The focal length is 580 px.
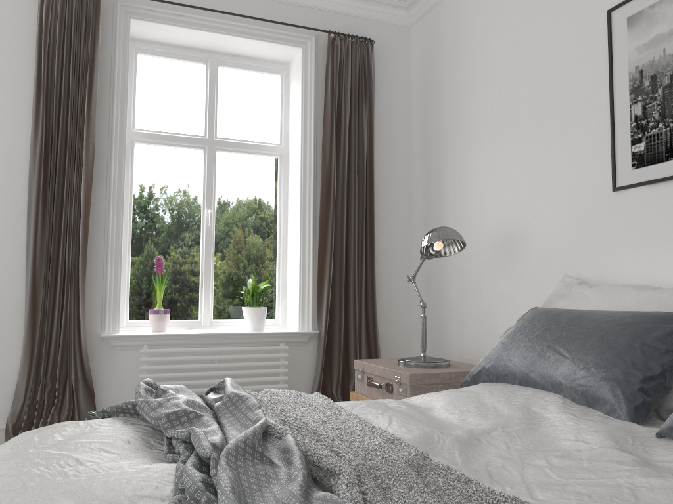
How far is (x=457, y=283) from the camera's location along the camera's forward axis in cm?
361

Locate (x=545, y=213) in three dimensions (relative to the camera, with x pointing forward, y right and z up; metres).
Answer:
(2.91, 1.04, 0.19)

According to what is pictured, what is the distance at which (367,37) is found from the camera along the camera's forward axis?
416 cm

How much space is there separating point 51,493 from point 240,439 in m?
0.36

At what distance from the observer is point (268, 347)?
3.63 metres

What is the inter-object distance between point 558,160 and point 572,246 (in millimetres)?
433

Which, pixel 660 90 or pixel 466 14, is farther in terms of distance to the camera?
pixel 466 14

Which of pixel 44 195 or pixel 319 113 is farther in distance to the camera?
pixel 319 113

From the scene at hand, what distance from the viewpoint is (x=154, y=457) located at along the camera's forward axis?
1460mm

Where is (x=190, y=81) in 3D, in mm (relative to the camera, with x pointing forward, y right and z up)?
(4027, -1010, 1178)

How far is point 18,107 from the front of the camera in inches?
130

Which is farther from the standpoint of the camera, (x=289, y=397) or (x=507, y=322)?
(x=507, y=322)

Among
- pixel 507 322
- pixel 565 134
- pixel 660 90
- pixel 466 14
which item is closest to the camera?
pixel 660 90

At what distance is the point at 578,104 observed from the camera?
8.95 feet

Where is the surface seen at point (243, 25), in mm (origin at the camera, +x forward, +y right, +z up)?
(3824, -610, 1486)

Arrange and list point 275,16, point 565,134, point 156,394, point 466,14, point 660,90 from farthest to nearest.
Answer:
point 275,16, point 466,14, point 565,134, point 660,90, point 156,394

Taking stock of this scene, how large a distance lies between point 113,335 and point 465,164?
2.31 m

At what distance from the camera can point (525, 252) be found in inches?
120

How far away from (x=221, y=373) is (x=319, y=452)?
2.42m

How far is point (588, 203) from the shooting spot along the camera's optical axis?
8.69 feet

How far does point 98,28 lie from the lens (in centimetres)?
341

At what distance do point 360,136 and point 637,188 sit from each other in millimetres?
1973

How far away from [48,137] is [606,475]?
324 centimetres
